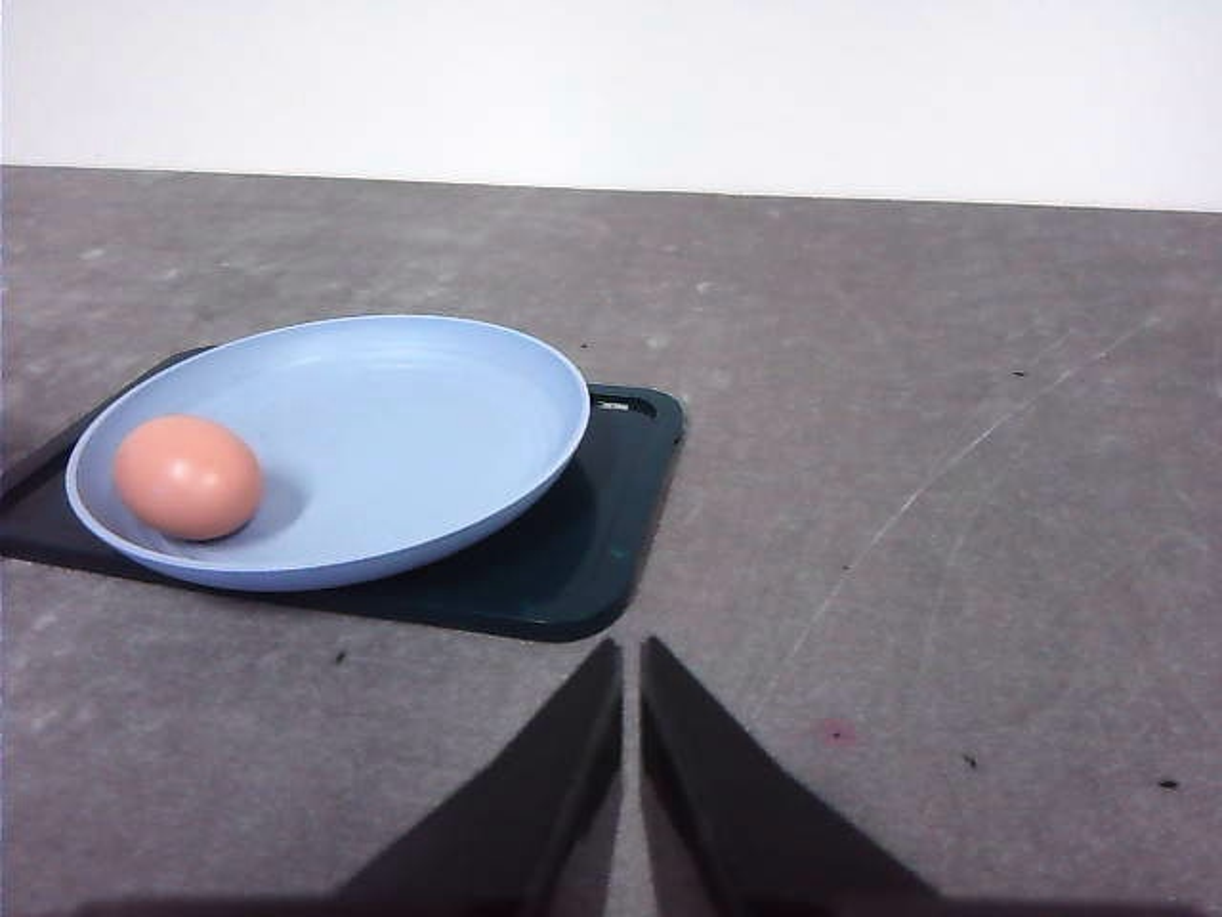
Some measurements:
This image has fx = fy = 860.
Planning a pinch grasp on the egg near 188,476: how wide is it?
~52 millimetres
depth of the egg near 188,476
~298 millimetres
